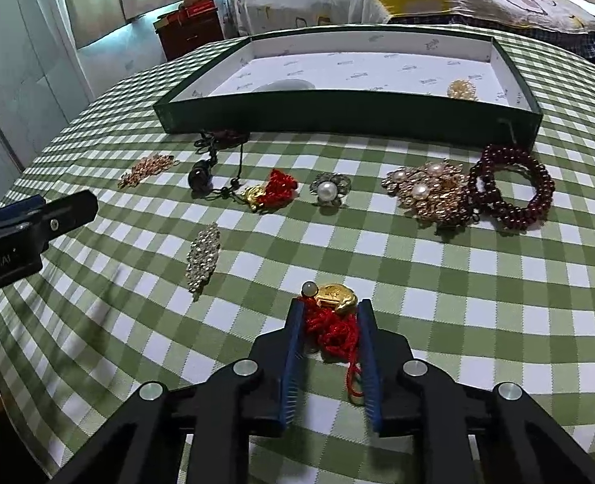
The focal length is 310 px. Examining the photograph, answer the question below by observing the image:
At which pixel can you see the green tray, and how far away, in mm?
(347, 109), 201 mm

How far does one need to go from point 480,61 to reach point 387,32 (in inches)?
4.77

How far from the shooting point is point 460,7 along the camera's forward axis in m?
0.525

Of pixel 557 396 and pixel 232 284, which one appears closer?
pixel 557 396

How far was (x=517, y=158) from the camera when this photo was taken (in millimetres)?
161

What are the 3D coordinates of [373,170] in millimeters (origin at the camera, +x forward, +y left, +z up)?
(188, -47, 45)

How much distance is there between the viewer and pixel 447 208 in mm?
146

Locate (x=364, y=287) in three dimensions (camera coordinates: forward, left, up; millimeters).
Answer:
(139, -30, -21)

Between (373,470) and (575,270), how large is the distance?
138mm

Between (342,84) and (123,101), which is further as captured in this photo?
(123,101)

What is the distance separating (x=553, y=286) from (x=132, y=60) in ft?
9.272

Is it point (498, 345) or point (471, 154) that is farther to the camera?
point (471, 154)

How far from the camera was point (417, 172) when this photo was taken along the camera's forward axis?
0.550 feet

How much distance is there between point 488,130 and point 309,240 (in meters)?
0.141

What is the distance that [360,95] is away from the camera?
0.188 m

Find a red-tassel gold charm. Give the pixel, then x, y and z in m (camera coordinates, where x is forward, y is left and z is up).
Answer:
(337,311), at (0.124, -0.016, -0.028)

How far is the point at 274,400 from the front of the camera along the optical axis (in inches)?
2.79

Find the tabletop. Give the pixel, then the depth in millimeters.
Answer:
(584, 336), 92 millimeters

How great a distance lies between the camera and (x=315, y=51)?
1.182 feet

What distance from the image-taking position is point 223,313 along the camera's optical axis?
0.475ft
